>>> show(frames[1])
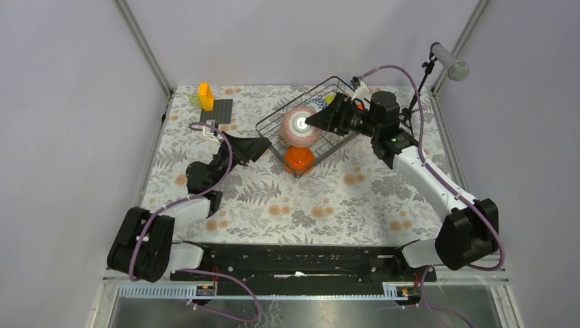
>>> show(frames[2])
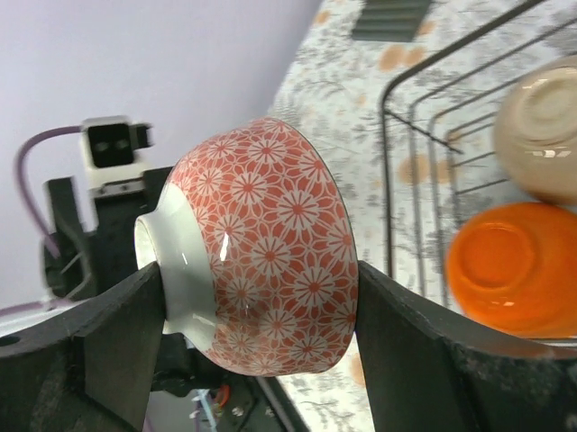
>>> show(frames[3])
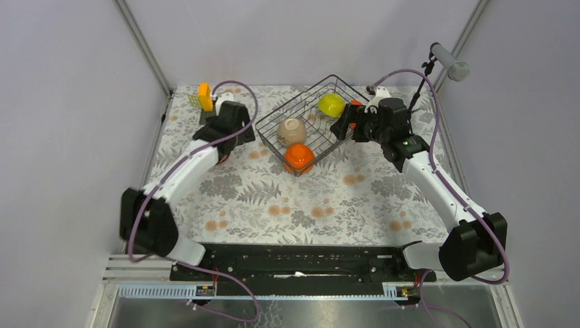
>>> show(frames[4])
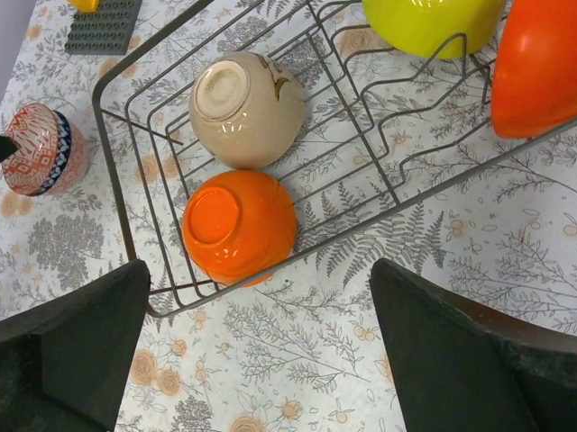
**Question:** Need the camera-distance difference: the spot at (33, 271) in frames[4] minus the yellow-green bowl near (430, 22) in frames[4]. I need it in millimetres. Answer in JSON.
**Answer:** {"estimate_mm": 246}

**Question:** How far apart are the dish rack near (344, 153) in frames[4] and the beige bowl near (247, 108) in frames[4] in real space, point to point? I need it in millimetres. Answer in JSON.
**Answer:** {"estimate_mm": 109}

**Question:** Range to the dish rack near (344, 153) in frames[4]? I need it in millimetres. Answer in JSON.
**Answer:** {"estimate_mm": 389}

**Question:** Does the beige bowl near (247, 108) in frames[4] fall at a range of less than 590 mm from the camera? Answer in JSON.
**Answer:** {"estimate": true}

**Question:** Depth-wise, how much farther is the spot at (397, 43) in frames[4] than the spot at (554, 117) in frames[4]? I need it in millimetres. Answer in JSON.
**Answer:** {"estimate_mm": 65}

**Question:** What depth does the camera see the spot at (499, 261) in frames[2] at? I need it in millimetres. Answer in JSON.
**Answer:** {"estimate_mm": 296}

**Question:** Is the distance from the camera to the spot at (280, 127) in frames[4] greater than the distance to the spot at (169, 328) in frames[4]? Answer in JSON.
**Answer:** {"estimate": false}

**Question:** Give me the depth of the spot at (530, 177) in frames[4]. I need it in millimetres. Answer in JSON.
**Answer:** {"estimate_mm": 326}

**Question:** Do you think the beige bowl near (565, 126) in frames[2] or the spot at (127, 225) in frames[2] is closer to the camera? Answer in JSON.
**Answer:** {"estimate": "beige bowl near (565, 126) in frames[2]"}

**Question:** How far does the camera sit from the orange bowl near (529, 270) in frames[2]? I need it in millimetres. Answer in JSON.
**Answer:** {"estimate_mm": 280}

